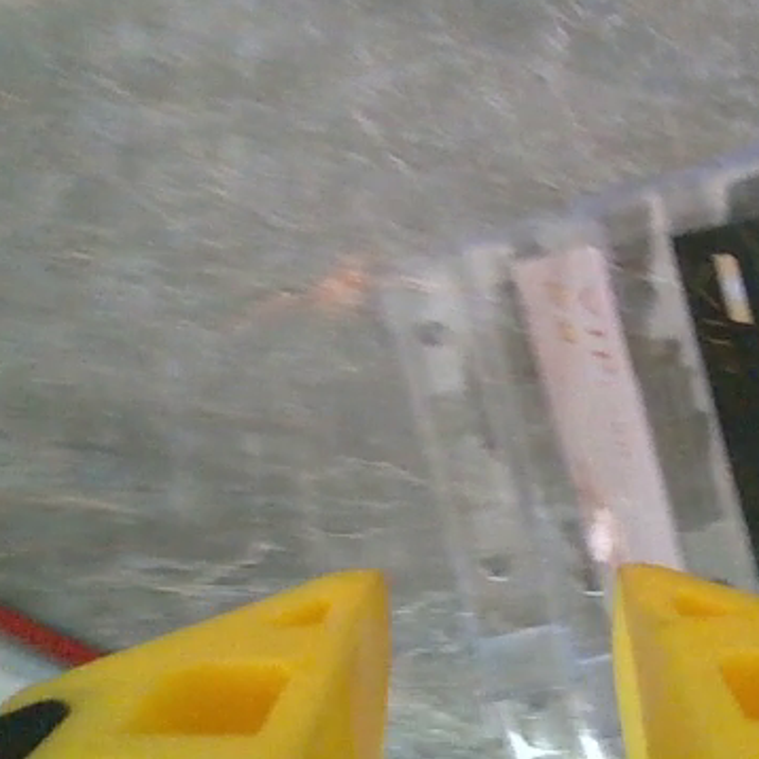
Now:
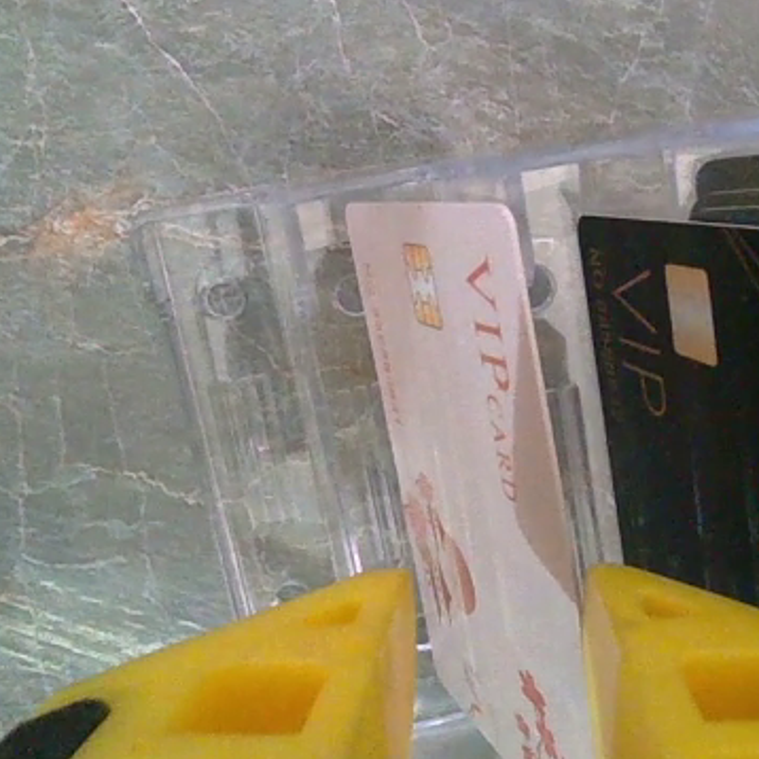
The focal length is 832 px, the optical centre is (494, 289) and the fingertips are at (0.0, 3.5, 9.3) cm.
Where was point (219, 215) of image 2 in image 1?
[427, 267]
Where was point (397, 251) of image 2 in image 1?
[541, 287]
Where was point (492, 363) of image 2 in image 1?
[601, 357]
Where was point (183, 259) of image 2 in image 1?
[406, 303]
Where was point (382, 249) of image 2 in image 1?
[532, 287]
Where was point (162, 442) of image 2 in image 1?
[402, 439]
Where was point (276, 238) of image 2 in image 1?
[466, 280]
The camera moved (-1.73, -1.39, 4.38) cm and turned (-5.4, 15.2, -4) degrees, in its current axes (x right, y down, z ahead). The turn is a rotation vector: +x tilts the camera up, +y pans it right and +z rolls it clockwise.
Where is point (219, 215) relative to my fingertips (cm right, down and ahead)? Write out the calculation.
Match in image 1: (427, 267)
Lens distortion: small
Corrected for the turn = (427, 267) rotated by (5.4, -15.2, 4) degrees = (198, 171)
Disparity in y = 171 - 215 = -44 px
Pixels from centre = 171 - 289 = -118 px
Depth = (focal length * move down - pixels from centre * move ahead) / disparity = (832 * (-1.39) - (-118) * 4.38) / (-44) = (-1156.48 - (-516.84)) / (-44) = -639.64 / (-44) = 14.5 cm
Right of the camera = (x - centre x) * depth / focal length = (219 - 494) * 14.5 / 832 = -4.8 cm
Down from the camera = (y - centre y) * depth / focal length = (215 - 289) * 14.5 / 832 = -1.3 cm
From the fingertips = (right, down, depth) - fingertips = (-4.8, -1.3, 14.5) - (0.0, 3.5, 9.3) = (-4.8, -4.8, 5.2) cm
Between the fingers? no
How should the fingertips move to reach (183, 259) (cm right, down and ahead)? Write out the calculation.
Match in image 1: (406, 303)
Lens distortion: small
Corrected for the turn = (406, 303) rotated by (5.4, -15.2, 4) degrees = (172, 208)
Disparity in y = 208 - 259 = -51 px
Pixels from centre = 208 - 289 = -81 px
Depth = (focal length * move down - pixels from centre * move ahead) / disparity = (832 * (-1.39) - (-81) * 4.38) / (-51) = (-1156.48 - (-354.78)) / (-51) = -801.7 / (-51) = 15.7 cm
Right of the camera = (x - centre x) * depth / focal length = (183 - 494) * 15.7 / 832 = -5.9 cm
Down from the camera = (y - centre y) * depth / focal length = (259 - 289) * 15.7 / 832 = -0.6 cm
From the fingertips = (right, down, depth) - fingertips = (-5.9, -0.6, 15.7) - (0.0, 3.5, 9.3) = (-5.9, -4.1, 6.4) cm
Between the fingers? no
